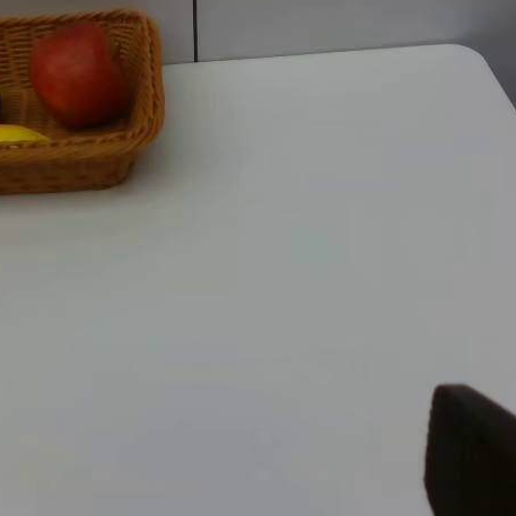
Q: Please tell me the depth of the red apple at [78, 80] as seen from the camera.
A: around 0.53 metres
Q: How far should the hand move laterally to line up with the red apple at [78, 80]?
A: left: 0.07 metres
